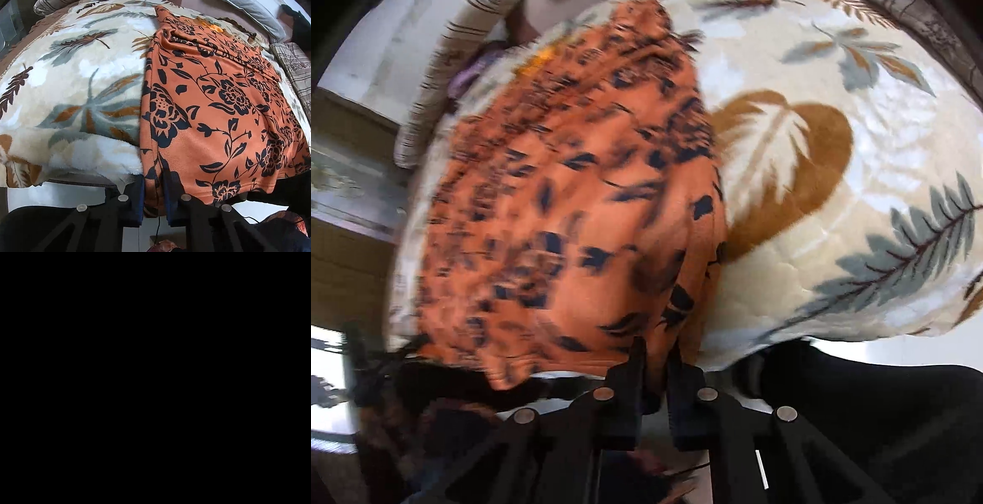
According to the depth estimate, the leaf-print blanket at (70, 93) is 5.4 in from the camera.
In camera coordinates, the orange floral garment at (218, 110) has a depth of 6.5 in.
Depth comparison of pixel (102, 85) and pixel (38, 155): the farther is pixel (102, 85).
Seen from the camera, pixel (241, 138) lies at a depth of 6.3 in.
